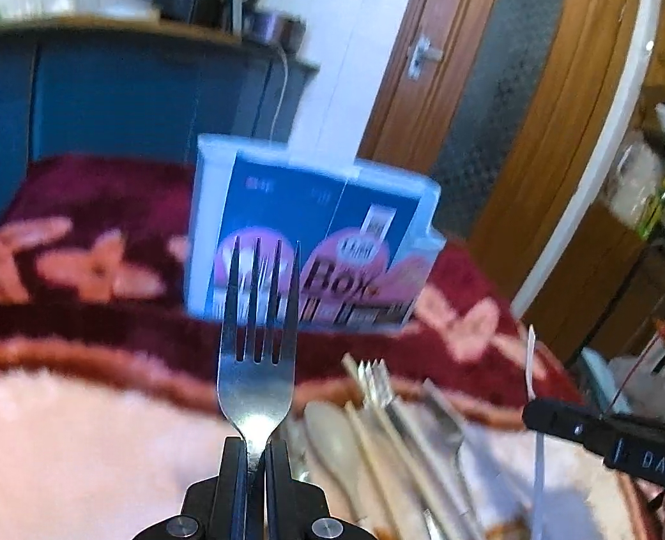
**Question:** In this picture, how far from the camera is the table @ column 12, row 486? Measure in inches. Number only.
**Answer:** 4.3

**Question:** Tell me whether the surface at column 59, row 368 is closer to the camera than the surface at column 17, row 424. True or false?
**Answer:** false

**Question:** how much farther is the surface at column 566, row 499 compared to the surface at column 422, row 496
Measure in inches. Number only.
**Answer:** 1.4

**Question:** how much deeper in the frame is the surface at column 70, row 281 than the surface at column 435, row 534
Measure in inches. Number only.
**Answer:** 3.0

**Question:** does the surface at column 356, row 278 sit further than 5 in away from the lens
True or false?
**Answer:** true

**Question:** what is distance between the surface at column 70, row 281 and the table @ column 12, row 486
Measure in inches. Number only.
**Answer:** 6.8

